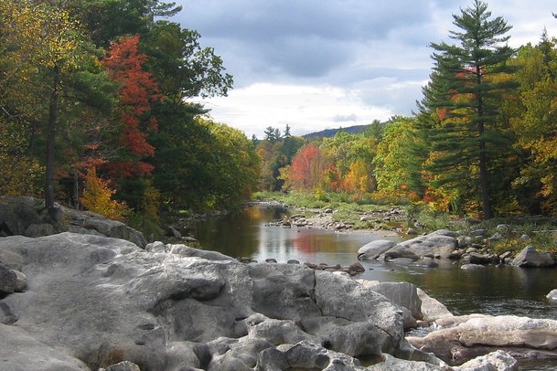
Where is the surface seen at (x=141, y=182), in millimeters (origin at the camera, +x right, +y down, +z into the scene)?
(-7087, -195, 38692)

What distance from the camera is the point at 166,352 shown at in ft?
41.0

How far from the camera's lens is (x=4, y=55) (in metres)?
23.3

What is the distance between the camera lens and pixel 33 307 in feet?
44.3

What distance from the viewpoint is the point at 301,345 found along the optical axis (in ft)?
38.9

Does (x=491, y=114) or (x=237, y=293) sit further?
(x=491, y=114)

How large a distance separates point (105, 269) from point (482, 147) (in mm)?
31848

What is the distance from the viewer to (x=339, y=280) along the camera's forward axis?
1494cm

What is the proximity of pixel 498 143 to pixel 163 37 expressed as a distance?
20741mm

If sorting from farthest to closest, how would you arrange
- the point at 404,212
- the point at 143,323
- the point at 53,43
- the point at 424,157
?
the point at 404,212
the point at 424,157
the point at 53,43
the point at 143,323

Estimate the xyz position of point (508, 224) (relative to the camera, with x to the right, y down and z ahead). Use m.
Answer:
(12.53, 2.13, 39.50)

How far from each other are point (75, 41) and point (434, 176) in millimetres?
32406

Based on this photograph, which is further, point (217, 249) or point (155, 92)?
point (155, 92)

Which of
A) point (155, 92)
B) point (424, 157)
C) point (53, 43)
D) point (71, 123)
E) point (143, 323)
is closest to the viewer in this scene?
point (143, 323)

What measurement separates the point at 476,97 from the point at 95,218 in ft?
87.7

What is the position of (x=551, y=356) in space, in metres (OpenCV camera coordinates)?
(5.45, 3.42, 14.53)

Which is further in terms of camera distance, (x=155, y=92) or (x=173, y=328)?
(x=155, y=92)

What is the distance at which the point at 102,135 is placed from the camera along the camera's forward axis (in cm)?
3505

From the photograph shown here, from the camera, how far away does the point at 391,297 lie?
689 inches

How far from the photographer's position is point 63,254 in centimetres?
1556

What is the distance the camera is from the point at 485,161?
142 ft

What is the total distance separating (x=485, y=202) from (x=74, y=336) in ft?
113

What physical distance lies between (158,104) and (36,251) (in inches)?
1071
